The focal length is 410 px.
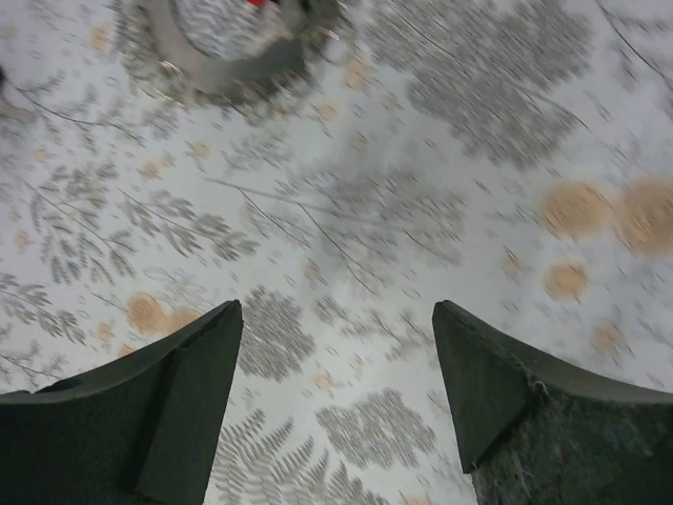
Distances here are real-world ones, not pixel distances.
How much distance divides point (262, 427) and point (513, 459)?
0.23 m

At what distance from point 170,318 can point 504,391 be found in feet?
0.83

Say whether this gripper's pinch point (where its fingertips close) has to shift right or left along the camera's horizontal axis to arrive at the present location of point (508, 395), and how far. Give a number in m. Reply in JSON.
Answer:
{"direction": "right", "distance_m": 0.036}

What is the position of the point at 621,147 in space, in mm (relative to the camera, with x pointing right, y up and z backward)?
(145, 56, -209)

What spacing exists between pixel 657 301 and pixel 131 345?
33.3 centimetres

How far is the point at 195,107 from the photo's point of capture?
26.5cm

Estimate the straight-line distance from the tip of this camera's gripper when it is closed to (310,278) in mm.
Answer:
111

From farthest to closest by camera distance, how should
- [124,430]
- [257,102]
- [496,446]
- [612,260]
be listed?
1. [257,102]
2. [612,260]
3. [496,446]
4. [124,430]

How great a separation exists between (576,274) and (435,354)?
89mm

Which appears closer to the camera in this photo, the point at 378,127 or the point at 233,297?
the point at 378,127

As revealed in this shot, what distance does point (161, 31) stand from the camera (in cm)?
26.5

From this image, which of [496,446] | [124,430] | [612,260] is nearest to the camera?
[124,430]

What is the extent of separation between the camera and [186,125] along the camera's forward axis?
268mm

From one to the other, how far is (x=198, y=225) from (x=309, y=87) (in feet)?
0.38

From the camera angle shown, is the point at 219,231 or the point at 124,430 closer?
the point at 124,430

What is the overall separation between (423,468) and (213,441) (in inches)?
7.09

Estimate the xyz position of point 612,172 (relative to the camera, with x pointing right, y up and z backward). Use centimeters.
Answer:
(14.1, 4.4, -21.1)

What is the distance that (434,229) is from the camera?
0.24 m

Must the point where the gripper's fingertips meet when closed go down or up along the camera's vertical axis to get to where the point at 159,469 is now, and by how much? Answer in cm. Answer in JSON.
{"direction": "down", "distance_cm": 2.5}

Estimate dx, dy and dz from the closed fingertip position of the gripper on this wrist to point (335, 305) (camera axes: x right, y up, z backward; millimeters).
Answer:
(-2, -12, -108)

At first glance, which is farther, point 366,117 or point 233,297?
point 233,297

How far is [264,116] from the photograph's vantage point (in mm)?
254

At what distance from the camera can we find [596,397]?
64 millimetres

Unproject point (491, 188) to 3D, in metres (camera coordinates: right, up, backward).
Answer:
(0.084, 0.038, -0.227)

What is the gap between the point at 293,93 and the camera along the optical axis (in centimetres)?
24.8

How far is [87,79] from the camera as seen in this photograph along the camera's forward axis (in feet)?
0.93

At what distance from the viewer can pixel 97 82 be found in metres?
0.28
